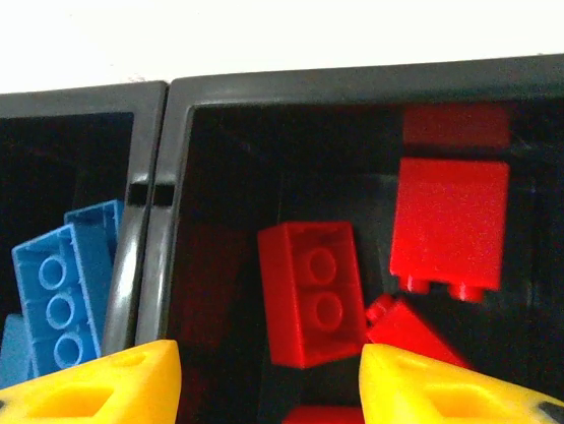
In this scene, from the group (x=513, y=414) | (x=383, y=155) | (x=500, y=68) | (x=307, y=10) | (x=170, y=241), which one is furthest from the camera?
(x=307, y=10)

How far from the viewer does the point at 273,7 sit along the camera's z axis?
0.197 meters

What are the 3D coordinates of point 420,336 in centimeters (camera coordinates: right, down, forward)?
(4.3, 3.9, 12.6)

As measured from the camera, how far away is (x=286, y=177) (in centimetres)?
17.8

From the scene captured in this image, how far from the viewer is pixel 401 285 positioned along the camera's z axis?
0.435 ft

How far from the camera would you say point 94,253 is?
0.529 ft

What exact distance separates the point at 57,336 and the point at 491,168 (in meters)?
0.171

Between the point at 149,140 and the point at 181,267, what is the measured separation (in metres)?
0.037

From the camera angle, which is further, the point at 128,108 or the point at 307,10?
the point at 307,10

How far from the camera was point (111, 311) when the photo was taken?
0.110 meters

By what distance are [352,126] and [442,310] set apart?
8.3 cm

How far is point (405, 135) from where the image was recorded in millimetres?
115

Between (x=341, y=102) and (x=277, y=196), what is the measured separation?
8.2cm

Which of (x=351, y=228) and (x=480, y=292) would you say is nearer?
(x=480, y=292)

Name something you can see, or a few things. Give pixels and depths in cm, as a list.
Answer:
- red studded plastic bricks (310, 292): 14.2 cm
- blue studded plastic bricks (60, 307): 15.8 cm

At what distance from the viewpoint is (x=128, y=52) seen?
0.225 m

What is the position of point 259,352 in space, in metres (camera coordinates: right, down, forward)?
(-0.009, 0.058, 0.166)

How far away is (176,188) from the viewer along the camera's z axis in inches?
4.27
